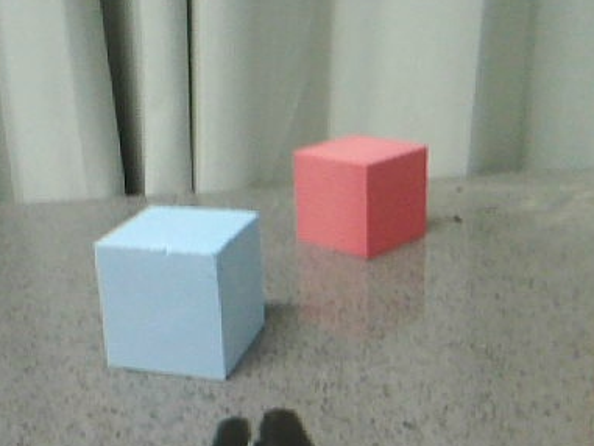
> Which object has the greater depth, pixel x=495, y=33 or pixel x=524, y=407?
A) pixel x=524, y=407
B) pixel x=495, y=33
B)
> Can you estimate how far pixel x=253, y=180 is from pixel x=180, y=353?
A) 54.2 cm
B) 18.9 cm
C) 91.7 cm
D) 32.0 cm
D)
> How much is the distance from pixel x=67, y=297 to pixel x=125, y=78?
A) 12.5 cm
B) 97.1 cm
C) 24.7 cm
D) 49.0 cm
C)
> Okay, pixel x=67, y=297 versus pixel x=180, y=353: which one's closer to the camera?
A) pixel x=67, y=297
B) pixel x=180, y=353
B)
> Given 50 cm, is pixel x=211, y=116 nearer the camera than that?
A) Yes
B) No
B)
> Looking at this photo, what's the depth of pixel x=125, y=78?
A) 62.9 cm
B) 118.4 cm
A)
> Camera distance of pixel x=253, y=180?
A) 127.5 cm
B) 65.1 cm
B)
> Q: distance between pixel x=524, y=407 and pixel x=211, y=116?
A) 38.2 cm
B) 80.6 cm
A)
